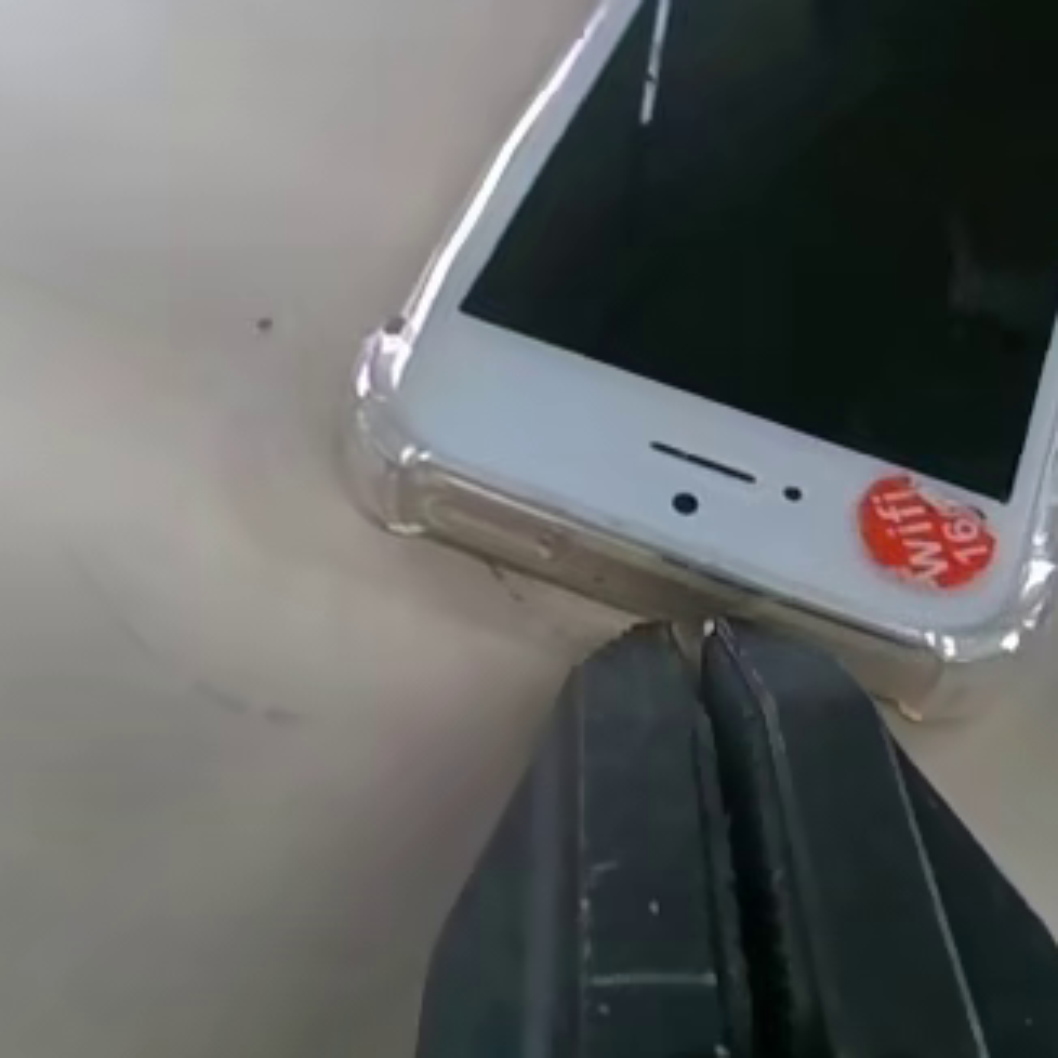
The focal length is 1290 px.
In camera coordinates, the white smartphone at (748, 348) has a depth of 0.113 metres.
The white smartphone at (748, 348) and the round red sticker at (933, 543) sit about 0.024 metres from each other.
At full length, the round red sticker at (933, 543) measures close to 0.011 metres.
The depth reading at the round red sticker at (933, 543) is 0.106 metres.
